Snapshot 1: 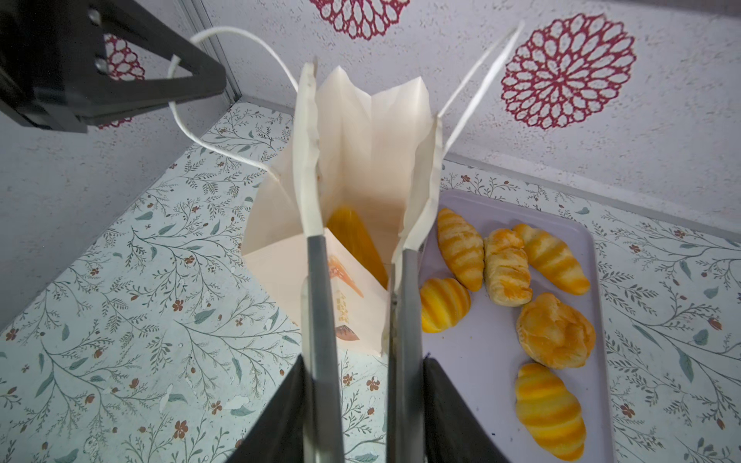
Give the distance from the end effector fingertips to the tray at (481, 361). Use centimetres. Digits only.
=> 34.0
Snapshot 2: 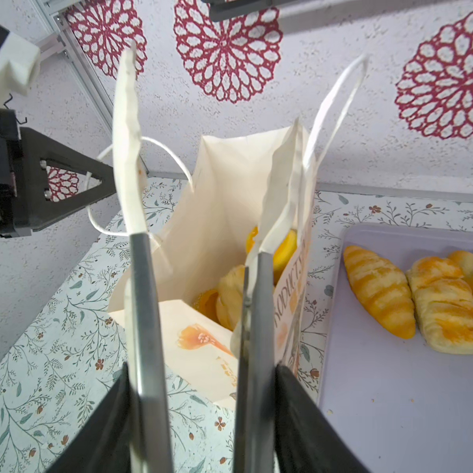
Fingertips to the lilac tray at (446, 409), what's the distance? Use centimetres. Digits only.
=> 35.8
